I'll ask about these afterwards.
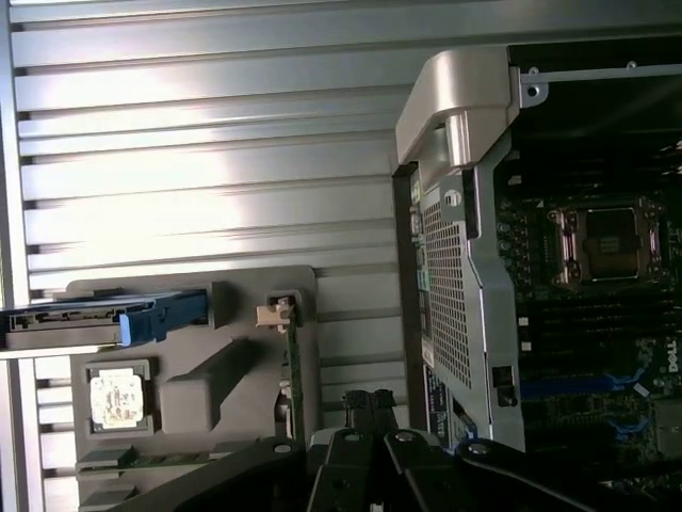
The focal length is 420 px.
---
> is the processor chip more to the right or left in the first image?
left
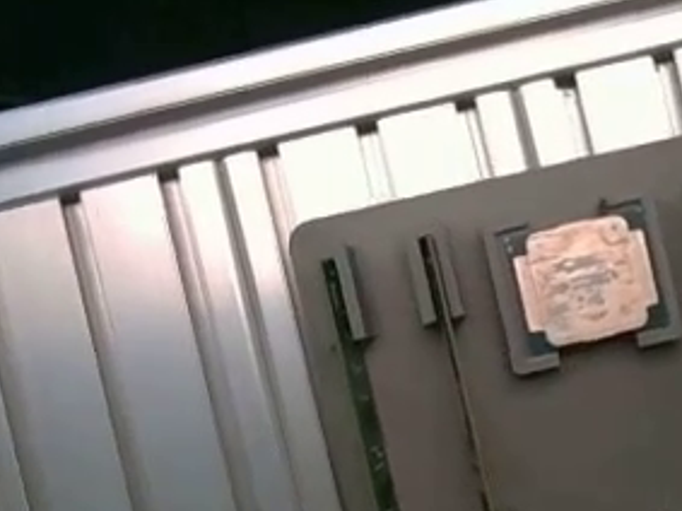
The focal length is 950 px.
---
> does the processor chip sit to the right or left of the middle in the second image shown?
right
